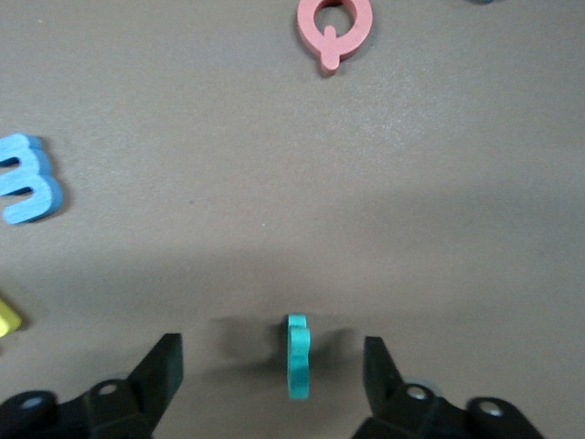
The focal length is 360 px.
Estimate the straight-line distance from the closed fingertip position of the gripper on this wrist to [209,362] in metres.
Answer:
0.032

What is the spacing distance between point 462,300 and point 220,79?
15.4 cm

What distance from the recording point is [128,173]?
0.161 meters

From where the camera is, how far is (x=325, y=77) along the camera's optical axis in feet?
0.526

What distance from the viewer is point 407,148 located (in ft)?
0.537

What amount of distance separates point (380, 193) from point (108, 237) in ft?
0.420

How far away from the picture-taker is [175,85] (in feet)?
0.520

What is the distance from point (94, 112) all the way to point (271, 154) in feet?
0.269

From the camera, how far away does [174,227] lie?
0.164 m

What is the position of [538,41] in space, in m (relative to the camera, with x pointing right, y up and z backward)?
(0.112, 0.083, -0.161)

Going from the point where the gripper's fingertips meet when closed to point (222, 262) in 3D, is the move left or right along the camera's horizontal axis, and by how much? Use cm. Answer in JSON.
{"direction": "left", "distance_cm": 2.4}

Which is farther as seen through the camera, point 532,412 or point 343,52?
point 532,412

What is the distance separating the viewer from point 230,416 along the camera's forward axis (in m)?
0.172

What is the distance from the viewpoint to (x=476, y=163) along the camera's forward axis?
165 mm

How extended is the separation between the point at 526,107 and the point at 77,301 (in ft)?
0.751

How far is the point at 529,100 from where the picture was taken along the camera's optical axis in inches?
6.43

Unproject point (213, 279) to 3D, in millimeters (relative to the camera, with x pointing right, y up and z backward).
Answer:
(-38, -26, -166)

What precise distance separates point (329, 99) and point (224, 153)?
0.177 feet

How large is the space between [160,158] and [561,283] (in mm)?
201

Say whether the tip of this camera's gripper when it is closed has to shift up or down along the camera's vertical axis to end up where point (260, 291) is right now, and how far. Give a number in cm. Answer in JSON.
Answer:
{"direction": "up", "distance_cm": 3.0}

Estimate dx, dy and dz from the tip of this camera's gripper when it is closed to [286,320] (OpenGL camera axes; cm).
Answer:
(0.6, 1.6, -0.5)

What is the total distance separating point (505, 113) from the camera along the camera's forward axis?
6.44 inches

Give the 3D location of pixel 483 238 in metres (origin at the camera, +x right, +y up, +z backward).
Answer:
(0.090, -0.007, -0.168)
